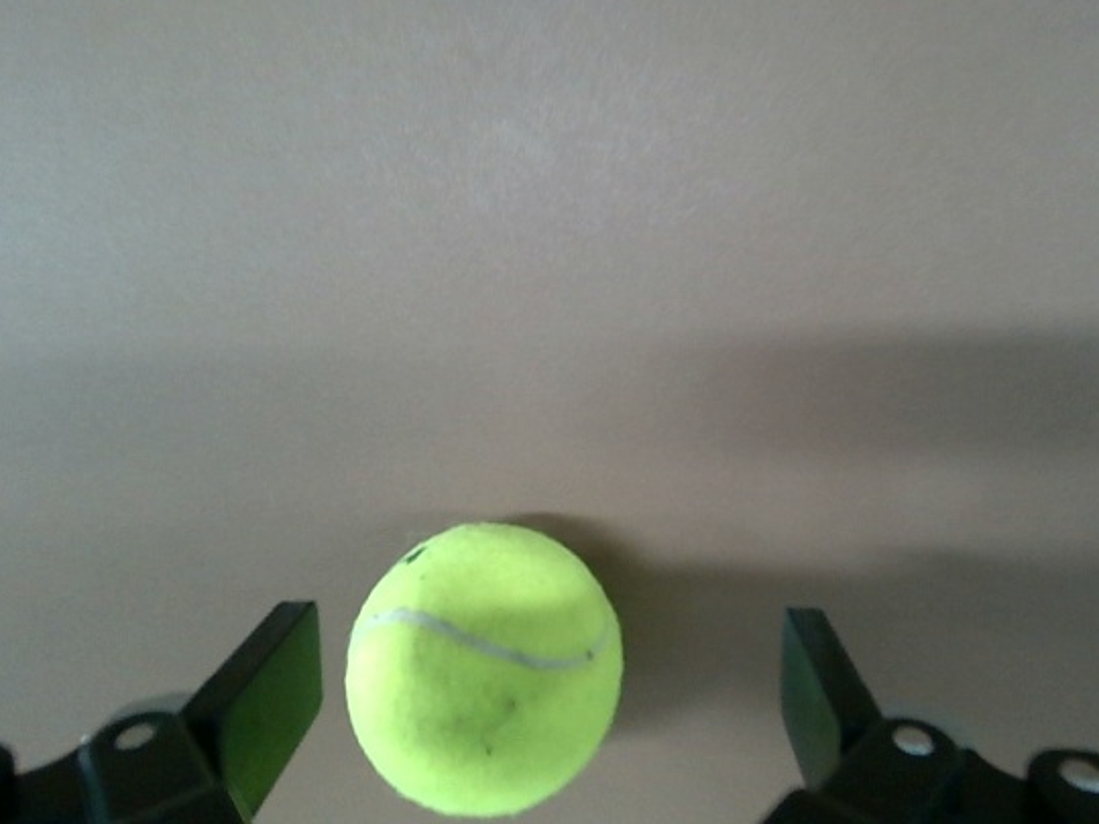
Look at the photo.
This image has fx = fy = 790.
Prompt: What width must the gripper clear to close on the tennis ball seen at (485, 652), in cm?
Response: 6.2 centimetres

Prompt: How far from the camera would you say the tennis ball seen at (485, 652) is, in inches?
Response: 6.6 inches

